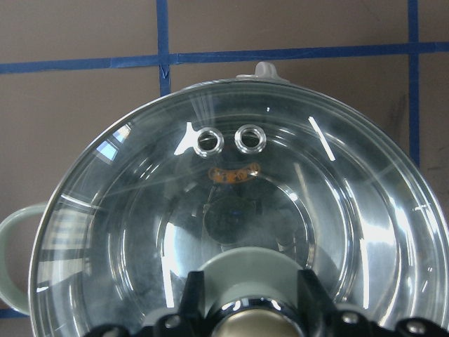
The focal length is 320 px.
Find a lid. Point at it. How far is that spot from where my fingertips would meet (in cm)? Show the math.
Where the fingertips would meet: at (250, 288), depth ≈ 16.0 cm
Lid: at (144, 228), depth ≈ 25.1 cm
Forward = object depth - fingertip depth = 25.1 - 16.0 = 9.1 cm
Right of the fingertips ≈ -7.6 cm
Down from the fingertips ≈ -1.2 cm
Distance = √(forward² + right² + down²) = √(9.1² + (-7.6)² + (-1.2)²) = 11.9 cm
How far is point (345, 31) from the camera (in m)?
0.310
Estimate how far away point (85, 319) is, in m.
0.202
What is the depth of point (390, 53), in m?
0.312
